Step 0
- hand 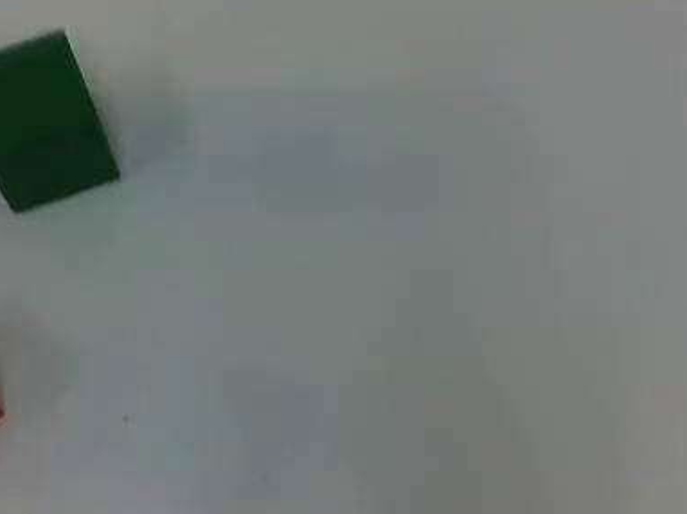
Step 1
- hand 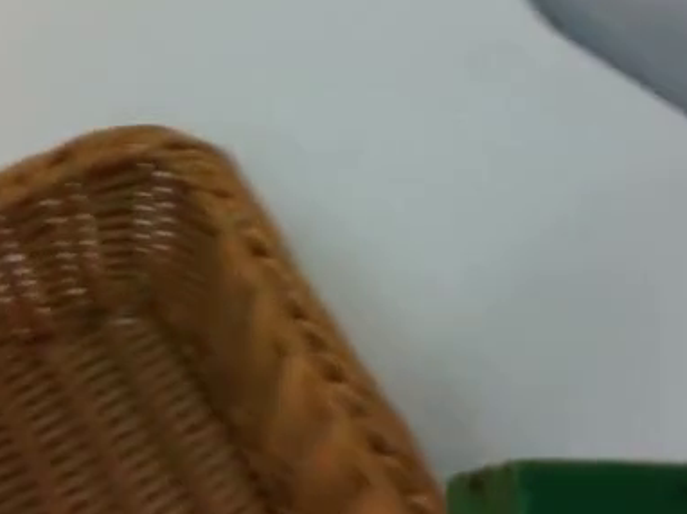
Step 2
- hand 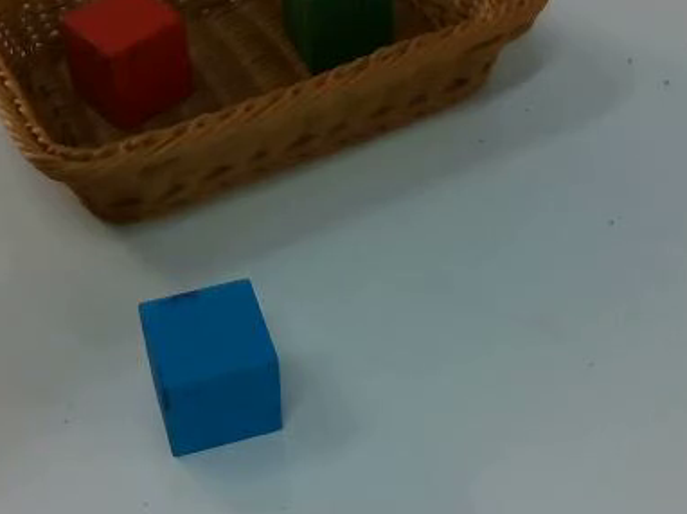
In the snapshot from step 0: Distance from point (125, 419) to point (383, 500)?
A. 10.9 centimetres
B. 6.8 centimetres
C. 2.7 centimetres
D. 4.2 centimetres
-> A. 10.9 centimetres
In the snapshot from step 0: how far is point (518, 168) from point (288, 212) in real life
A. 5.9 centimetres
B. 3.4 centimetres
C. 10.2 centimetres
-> C. 10.2 centimetres
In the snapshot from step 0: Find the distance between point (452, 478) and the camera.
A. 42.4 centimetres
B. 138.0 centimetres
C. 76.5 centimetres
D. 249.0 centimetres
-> A. 42.4 centimetres
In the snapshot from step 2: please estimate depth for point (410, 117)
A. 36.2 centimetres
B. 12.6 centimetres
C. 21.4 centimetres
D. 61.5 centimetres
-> D. 61.5 centimetres
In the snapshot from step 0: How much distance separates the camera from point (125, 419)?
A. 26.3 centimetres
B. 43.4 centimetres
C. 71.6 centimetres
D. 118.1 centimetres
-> B. 43.4 centimetres
